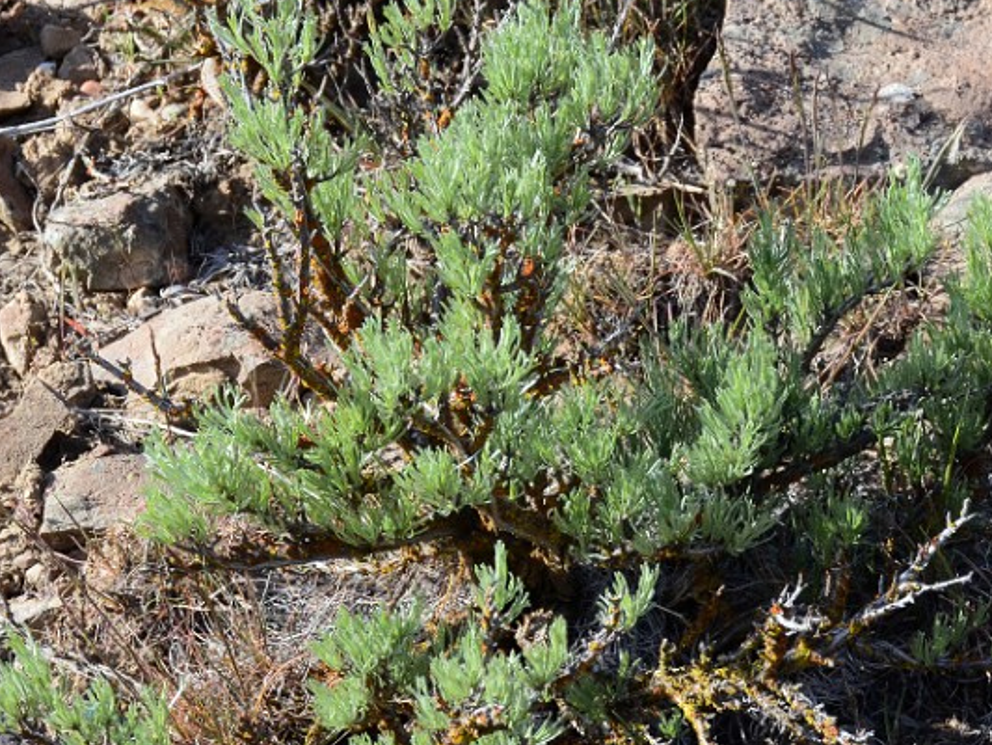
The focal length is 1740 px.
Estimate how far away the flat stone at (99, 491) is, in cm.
359.6
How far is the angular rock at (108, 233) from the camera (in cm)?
401.2
